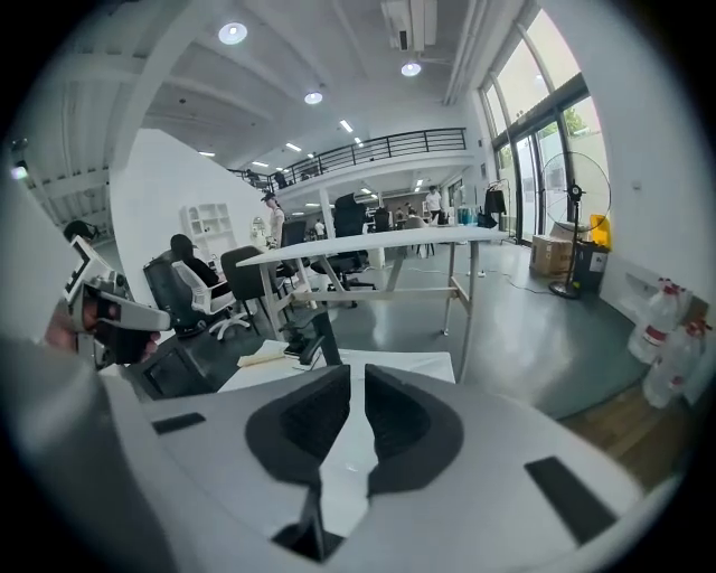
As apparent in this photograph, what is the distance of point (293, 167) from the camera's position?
5.38m

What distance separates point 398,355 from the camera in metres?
0.42

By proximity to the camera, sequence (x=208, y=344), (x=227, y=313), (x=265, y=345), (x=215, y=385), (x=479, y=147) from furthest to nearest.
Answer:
(x=479, y=147)
(x=227, y=313)
(x=208, y=344)
(x=215, y=385)
(x=265, y=345)

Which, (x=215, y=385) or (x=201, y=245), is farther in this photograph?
(x=201, y=245)

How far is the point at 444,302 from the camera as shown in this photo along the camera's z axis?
4.841ft

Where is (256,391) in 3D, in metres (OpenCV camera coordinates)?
(-0.045, 0.049, 0.063)

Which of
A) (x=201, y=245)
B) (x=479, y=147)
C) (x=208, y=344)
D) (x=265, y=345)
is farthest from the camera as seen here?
(x=479, y=147)

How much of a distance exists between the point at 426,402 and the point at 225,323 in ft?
6.62

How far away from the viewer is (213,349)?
1278 mm

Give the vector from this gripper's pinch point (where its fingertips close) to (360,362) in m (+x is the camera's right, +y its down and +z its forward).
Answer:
(0.021, 0.162, 0.326)

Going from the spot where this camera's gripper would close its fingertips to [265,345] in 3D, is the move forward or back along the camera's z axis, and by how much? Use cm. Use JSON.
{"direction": "forward", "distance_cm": 44.2}

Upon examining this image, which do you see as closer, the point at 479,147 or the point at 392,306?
the point at 392,306

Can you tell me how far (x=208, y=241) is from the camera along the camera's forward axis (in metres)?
2.65

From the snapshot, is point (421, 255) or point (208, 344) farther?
point (421, 255)

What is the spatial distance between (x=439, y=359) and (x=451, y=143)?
6482 mm

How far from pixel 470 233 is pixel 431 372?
482 millimetres

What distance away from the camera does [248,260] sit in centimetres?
75.5

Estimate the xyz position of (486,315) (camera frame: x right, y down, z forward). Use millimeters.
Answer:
(1086, 269, 1191)

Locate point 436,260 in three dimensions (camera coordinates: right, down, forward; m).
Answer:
(1.405, -0.392, 2.747)

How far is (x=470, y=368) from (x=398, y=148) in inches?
243.52

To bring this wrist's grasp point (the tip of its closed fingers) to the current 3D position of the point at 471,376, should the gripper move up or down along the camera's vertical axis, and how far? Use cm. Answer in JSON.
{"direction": "down", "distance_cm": 45.6}

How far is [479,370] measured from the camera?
0.76 metres

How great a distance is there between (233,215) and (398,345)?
4.27 metres

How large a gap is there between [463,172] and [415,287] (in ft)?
18.45

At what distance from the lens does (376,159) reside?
4790 mm

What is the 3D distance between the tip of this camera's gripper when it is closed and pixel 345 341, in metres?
1.18

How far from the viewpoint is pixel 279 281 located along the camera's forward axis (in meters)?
1.51
